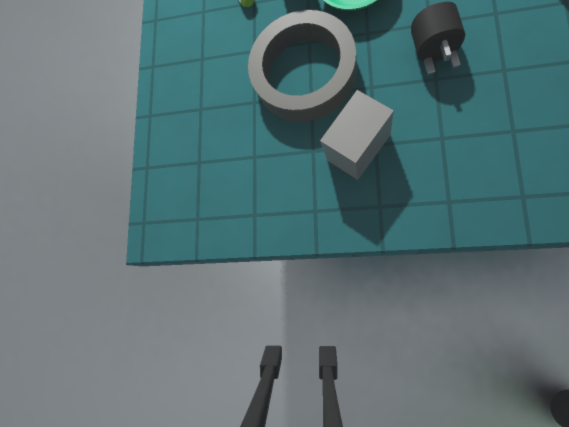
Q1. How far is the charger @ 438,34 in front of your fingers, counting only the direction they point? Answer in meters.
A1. 0.162 m

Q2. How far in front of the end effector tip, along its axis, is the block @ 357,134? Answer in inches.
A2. 5.3 in

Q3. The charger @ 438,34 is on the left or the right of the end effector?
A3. right

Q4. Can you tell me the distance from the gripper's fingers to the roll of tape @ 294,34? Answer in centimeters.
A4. 31.0 cm

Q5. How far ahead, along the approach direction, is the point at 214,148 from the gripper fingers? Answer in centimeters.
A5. 20.2 cm

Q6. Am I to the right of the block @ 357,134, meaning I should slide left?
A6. no

